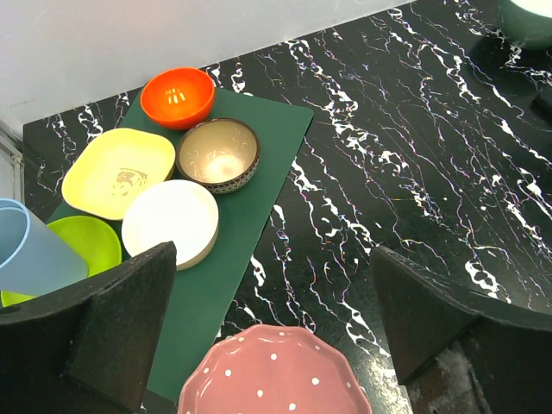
[INFO] nearest pick (the green mat seen at (x=233, y=216), the blue cup seen at (x=26, y=254)): The blue cup
[INFO] viewer distance to the surface at (x=484, y=354): 2.7 inches
[INFO] the blue cup seen at (x=26, y=254) → the green mat seen at (x=233, y=216) length: 9.2 inches
